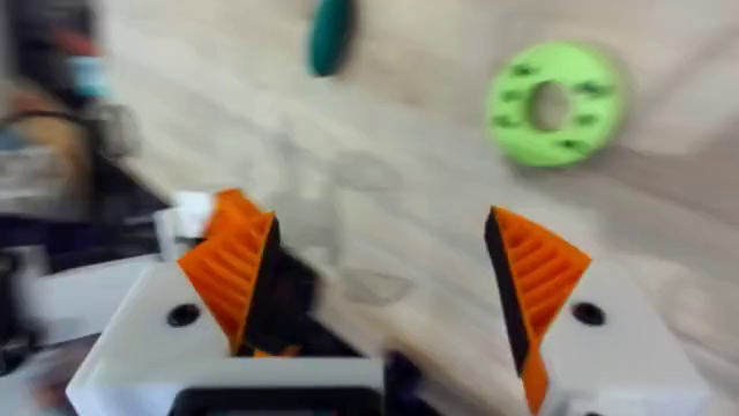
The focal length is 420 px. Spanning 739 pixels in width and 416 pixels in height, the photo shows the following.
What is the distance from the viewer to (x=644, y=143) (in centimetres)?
28.9

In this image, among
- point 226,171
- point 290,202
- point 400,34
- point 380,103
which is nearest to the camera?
point 400,34

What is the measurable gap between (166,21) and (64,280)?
44.5cm

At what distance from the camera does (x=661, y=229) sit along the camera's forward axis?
0.30m

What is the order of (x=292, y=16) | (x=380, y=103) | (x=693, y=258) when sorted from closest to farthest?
(x=693, y=258), (x=380, y=103), (x=292, y=16)

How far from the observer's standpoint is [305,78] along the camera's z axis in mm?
477

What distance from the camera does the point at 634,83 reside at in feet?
0.93

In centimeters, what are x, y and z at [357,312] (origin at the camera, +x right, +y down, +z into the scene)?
(-2.1, 13.7, 52.1)

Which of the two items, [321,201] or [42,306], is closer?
[42,306]

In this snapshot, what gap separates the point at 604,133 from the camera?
0.29 meters

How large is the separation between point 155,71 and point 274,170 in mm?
307

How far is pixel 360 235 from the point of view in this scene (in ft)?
1.59

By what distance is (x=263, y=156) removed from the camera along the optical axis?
0.56 metres

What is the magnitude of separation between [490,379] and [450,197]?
18.9 cm

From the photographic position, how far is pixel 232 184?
61.9 centimetres

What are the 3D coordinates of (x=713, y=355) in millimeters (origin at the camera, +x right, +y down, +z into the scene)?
(240, 109, 299)

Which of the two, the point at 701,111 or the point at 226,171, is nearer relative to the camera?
the point at 701,111

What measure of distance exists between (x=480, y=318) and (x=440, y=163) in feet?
0.51

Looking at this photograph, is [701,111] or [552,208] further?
[552,208]

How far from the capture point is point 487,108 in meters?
0.35

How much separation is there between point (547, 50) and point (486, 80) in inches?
2.40

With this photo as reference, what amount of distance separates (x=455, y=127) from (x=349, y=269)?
0.22m

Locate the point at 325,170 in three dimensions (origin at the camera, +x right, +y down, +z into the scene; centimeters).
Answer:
(-5.8, -3.7, 49.4)
